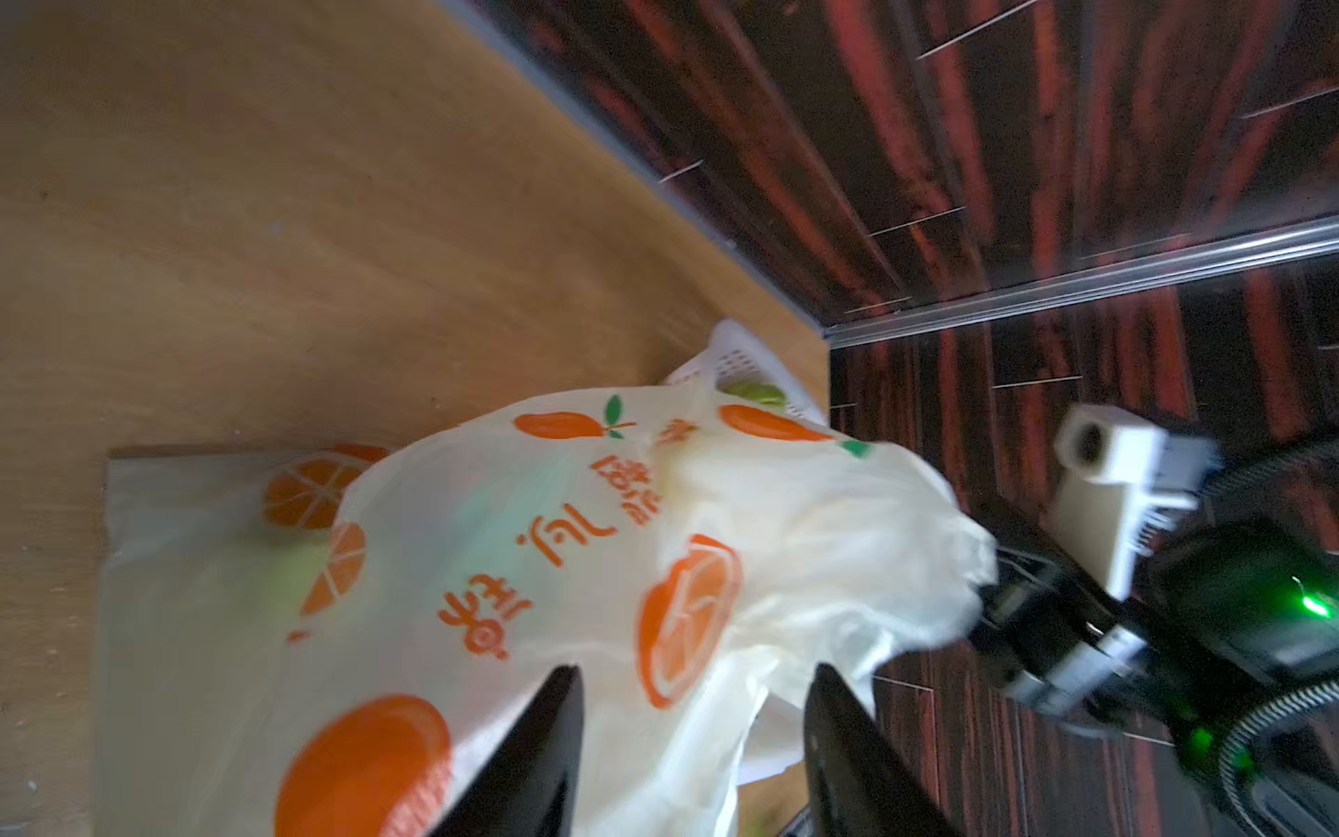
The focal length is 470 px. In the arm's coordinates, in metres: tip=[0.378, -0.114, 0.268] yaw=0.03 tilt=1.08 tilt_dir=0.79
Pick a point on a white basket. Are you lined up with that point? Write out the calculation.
White basket: at (736, 358)
Spot straight below the gripper: (284, 592)
Offset right in the picture: about 0.297 m
Offset up in the picture: about 0.177 m
Picture right, in the arm's axes = (cos(yaw), sin(yaw)) = (cos(0.03), sin(0.03)) = (1.000, 0.030)
Picture up, in the arm's axes = (-sin(yaw), cos(yaw)) = (-0.030, 1.000)
Move = offset right * picture right + offset up * picture up = 0.297 * (1.000, 0.030) + 0.177 * (-0.030, 1.000) = (0.292, 0.186) m
New position = tip + move = (0.378, -0.114) + (0.292, 0.186) = (0.670, 0.072) m
Distance to move = sqrt(0.292^2 + 0.186^2) = 0.346 m
Lined up (within 0.02 m)? 0.346 >= 0.02, so no
